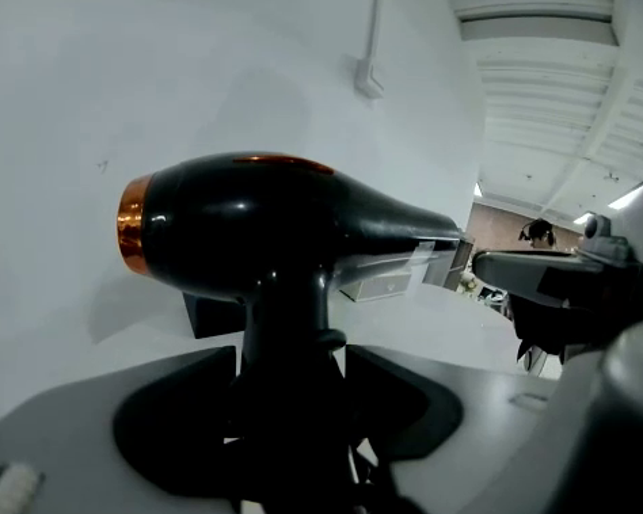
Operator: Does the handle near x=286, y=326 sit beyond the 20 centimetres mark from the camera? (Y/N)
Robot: N.
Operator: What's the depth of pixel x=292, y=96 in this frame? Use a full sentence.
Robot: The estimated depth of pixel x=292, y=96 from the camera is 35.1 centimetres.
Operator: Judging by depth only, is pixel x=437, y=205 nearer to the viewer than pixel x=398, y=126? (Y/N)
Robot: N.
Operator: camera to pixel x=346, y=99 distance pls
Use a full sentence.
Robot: Along the camera's viewing axis, pixel x=346, y=99 is 44.4 centimetres out.
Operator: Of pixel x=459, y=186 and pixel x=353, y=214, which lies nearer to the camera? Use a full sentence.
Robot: Comparing how far pixel x=459, y=186 and pixel x=353, y=214 are from the camera, the nearer is pixel x=353, y=214.
